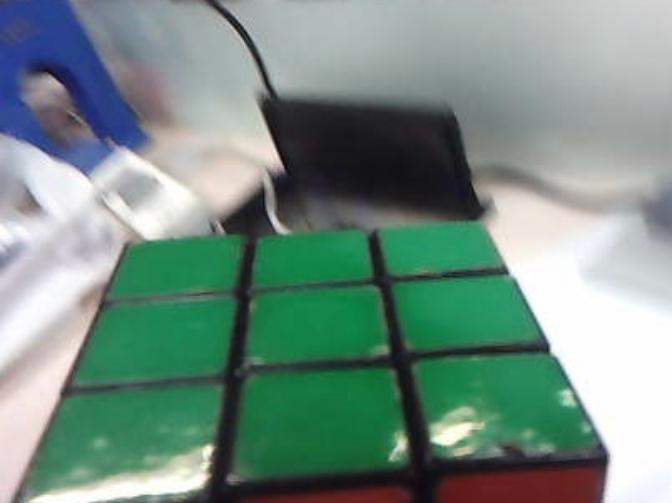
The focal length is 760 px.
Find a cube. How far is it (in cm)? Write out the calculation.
Position in the image: (519, 455)
Endpoints: (437, 479), (603, 466)
Size in the image = √((603 − 437)² + (479 − 466)²) = 167 px
Actual size ≈ 1.7 cm
Depth = focal length × actual size ÷ size in the image = 760 × 1.7 ÷ 167 = 7.7 cm
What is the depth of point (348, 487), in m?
0.07
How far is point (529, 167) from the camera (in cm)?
59.9
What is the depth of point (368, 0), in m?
0.57
